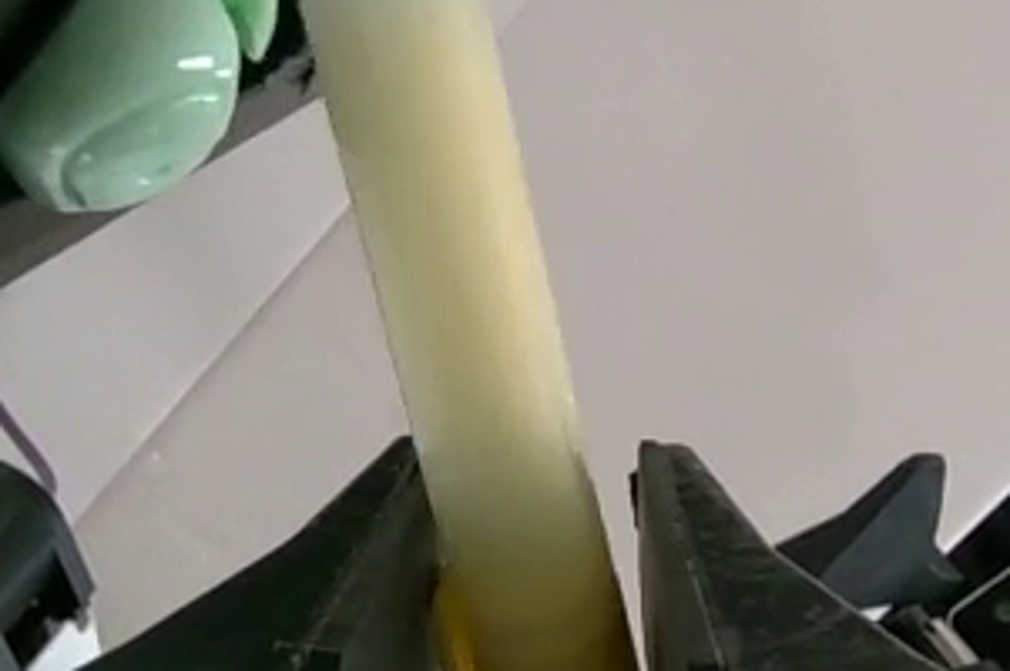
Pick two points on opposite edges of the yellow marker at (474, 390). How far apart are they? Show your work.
True span ≈ 1.5 cm
Endpoints: (407, 405), (564, 370)
Span in the image = √((564 − 407)² + (405 − 370)²) = 161 px
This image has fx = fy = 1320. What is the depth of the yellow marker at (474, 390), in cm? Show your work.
Depth = focal length × true span / span in the image = 1320 × 1.5 / 161 = 12.3 cm
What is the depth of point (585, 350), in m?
0.799
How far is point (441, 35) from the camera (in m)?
0.118
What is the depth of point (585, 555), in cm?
12.8
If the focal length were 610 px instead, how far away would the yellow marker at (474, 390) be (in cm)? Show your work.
Depth = focal length × true span / span in the image = 610 × 1.5 / 161 = 5.7 cm
